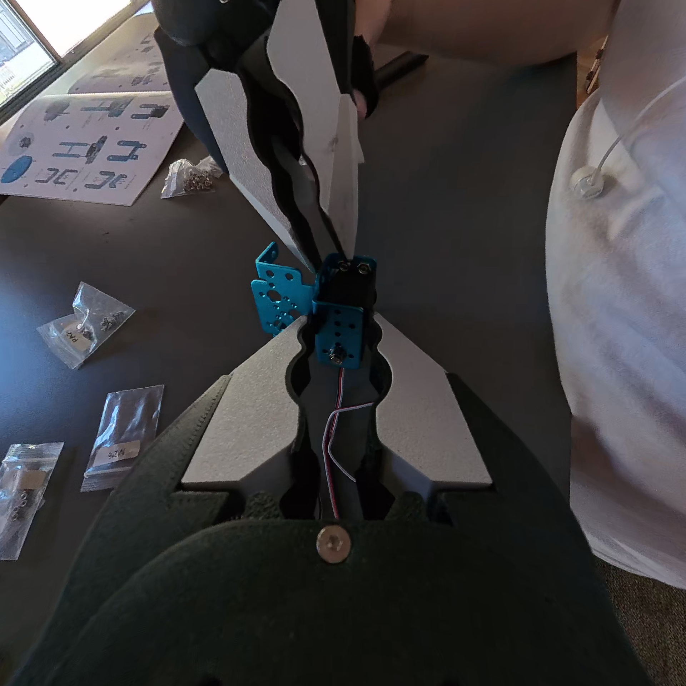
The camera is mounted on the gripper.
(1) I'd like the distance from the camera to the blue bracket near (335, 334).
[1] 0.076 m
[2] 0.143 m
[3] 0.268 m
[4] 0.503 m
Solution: 2
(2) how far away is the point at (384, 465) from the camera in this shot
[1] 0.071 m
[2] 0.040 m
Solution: 1
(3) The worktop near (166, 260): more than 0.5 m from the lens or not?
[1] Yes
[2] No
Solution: 2
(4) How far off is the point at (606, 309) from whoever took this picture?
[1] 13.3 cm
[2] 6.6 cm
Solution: 1
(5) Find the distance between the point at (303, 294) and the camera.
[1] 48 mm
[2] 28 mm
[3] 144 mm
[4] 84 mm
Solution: 3
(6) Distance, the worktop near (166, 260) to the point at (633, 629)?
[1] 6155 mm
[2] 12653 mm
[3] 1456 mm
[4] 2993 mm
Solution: 3
